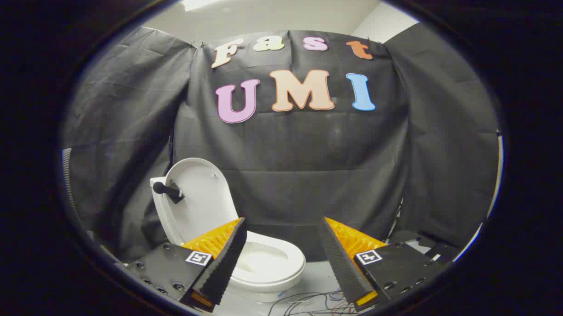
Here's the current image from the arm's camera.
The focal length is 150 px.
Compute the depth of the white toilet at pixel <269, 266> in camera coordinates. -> 453 mm.
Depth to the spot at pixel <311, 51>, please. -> 679 mm.
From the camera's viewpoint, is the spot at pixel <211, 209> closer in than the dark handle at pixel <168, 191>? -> No.
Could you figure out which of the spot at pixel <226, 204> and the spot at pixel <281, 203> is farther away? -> The spot at pixel <281, 203>.
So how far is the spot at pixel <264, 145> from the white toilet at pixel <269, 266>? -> 659 mm.
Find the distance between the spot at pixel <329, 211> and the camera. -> 725 mm.
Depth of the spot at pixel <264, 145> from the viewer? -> 775 mm.
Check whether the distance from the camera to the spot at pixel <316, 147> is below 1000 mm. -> Yes.
